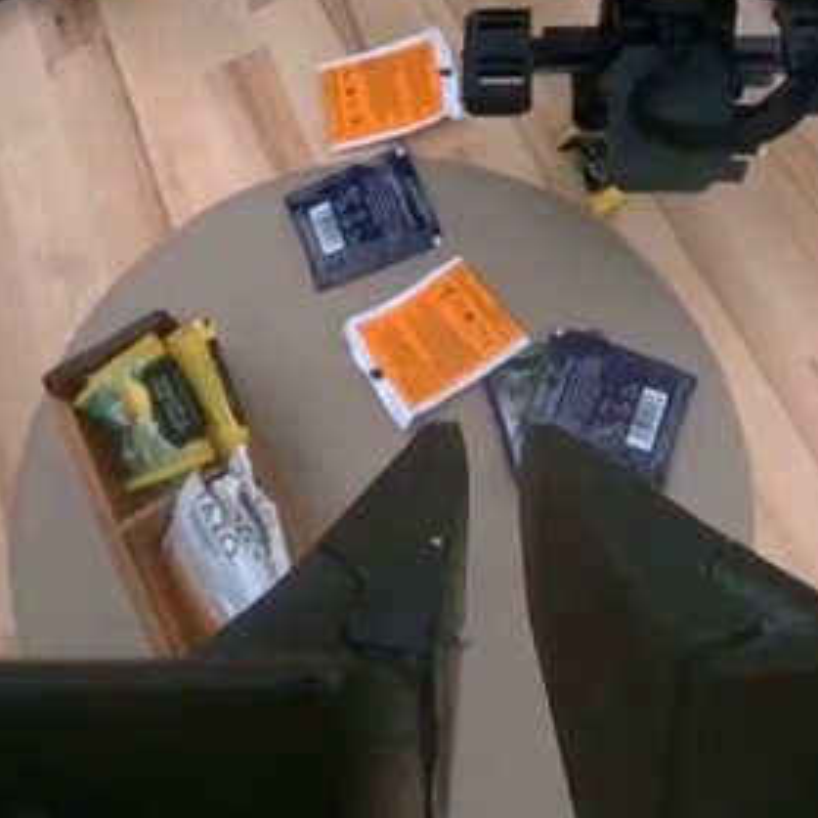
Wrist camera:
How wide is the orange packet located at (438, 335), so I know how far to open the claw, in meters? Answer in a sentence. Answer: The orange packet located at (438, 335) is roughly 0.077 metres across.
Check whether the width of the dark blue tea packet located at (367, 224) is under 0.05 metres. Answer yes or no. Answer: no
